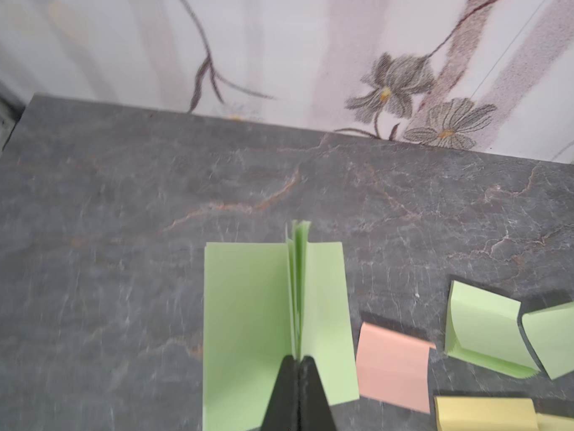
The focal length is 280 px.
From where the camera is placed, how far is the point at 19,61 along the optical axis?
1.135 ft

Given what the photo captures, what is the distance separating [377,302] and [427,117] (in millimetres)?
230

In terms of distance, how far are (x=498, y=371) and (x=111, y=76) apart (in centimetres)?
53.8

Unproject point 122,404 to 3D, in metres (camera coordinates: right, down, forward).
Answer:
(-0.151, 0.163, 0.265)

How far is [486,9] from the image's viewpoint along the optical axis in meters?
0.256

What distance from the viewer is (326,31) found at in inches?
11.31

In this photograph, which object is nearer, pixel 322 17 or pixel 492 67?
pixel 322 17

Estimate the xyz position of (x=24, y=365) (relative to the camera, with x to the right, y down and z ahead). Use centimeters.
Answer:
(-24.5, 13.1, 27.1)

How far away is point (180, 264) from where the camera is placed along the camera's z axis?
1.015ft

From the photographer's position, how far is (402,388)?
0.277m

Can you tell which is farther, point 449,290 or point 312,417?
point 449,290

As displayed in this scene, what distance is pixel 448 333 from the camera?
0.960 ft

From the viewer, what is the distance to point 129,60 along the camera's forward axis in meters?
0.332

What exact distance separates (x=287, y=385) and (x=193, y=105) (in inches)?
14.31

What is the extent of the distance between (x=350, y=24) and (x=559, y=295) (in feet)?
1.218

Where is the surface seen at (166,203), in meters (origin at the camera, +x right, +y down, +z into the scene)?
(-0.140, -0.013, 0.332)

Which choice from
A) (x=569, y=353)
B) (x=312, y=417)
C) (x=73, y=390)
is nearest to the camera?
(x=312, y=417)

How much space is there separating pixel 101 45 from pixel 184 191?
176 mm

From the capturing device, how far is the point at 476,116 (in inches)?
13.76

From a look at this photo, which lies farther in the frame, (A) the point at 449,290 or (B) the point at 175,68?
(B) the point at 175,68

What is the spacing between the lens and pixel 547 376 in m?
0.287

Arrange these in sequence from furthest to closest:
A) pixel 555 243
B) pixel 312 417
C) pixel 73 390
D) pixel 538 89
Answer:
pixel 555 243, pixel 538 89, pixel 73 390, pixel 312 417

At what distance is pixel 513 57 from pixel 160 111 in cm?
42.1
